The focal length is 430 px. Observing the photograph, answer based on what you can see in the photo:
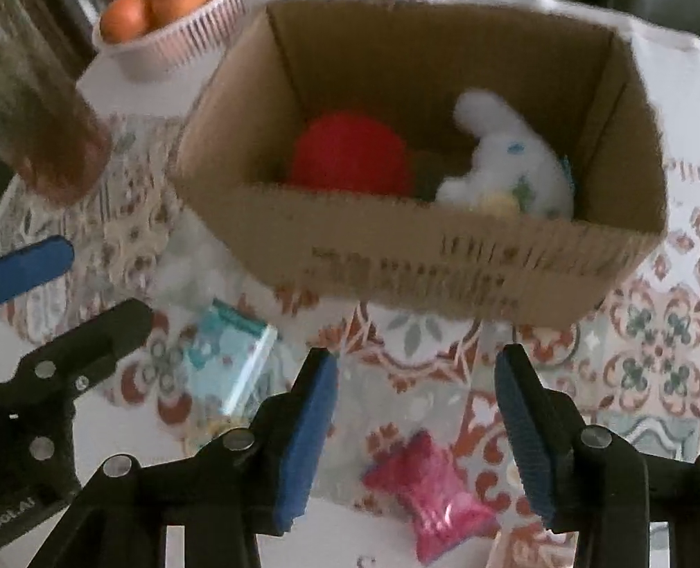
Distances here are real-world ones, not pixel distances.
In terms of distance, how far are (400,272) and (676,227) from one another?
0.832 ft

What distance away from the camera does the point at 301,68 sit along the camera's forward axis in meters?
0.284

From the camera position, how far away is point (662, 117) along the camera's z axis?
0.321 m

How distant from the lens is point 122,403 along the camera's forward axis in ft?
1.037

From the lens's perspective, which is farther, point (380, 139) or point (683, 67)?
point (683, 67)

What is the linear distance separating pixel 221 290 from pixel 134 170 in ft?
0.639

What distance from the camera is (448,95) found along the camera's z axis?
0.275 meters

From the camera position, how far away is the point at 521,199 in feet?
0.795

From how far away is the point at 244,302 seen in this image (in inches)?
12.93

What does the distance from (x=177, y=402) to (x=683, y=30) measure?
0.742m

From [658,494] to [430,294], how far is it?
198mm

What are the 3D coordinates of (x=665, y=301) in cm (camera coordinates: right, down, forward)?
(23.9, 1.9, 26.3)

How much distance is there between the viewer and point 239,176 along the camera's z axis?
0.261 m

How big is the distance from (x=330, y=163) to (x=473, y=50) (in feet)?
0.385

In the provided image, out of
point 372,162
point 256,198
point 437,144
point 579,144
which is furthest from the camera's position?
point 437,144

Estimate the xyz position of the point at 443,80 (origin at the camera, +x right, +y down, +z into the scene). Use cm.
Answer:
(6.1, -13.9, 26.2)

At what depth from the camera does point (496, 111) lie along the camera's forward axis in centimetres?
25.6

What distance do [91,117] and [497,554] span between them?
54.6 cm

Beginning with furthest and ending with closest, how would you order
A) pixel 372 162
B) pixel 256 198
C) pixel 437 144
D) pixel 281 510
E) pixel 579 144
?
1. pixel 437 144
2. pixel 579 144
3. pixel 372 162
4. pixel 256 198
5. pixel 281 510

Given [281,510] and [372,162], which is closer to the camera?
[281,510]

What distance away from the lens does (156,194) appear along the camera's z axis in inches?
15.32

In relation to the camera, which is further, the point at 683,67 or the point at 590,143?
the point at 683,67

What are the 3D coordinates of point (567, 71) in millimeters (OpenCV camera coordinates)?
(135, -135, 221)
